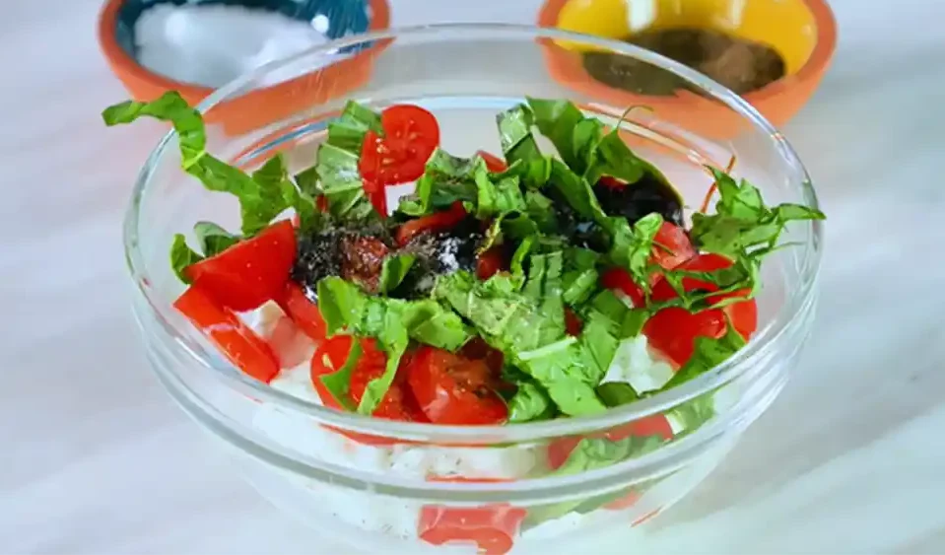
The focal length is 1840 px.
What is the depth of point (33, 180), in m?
0.526
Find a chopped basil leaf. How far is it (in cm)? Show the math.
Location: (202, 162)
Opposite edges: (127, 101), (275, 215)
Size in the image = sqrt((275 - 127)^2 + (215 - 101)^2) = 187 px
Real size ≈ 4.5 cm
Depth = focal length * real size / size in the image = 1840 * 4.5 / 187 = 44.3 cm
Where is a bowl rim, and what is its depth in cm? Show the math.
Location: (528, 428)
Opposite edges: (129, 265), (814, 280)
Size in the image = sqrt((814 - 129)^2 + (280 - 265)^2) = 685 px
Real size ≈ 14.4 cm
Depth = focal length * real size / size in the image = 1840 * 14.4 / 685 = 38.7 cm
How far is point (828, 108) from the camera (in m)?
0.550
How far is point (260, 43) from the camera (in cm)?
57.6
